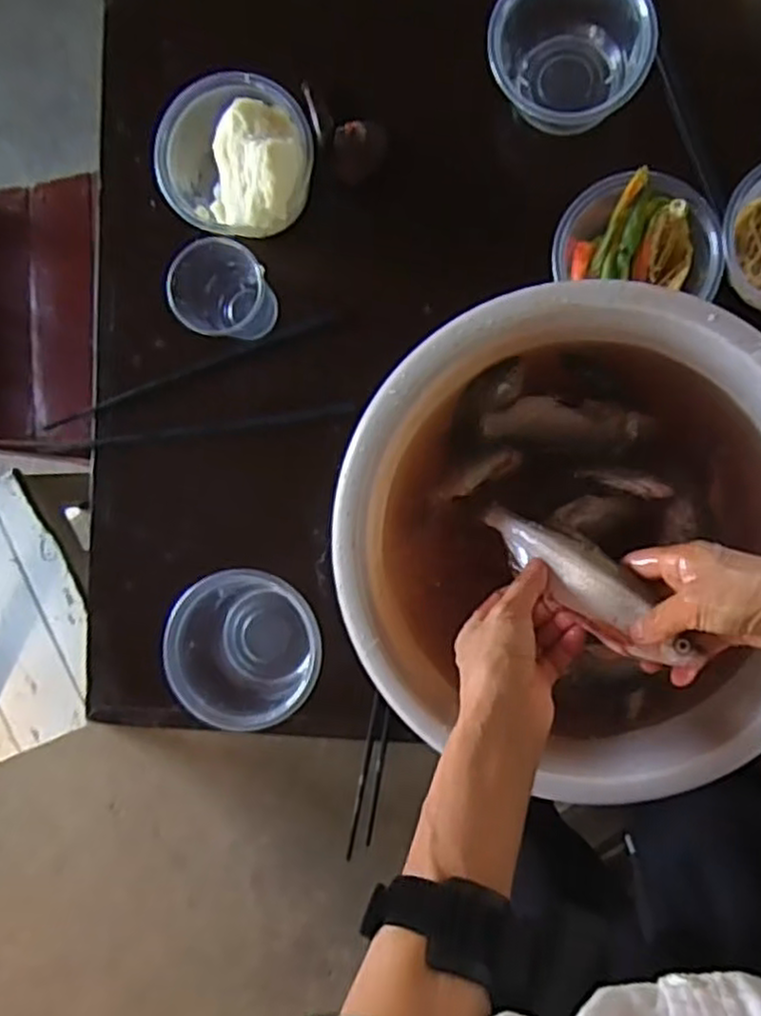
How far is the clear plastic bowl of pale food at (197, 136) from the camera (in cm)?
55.4
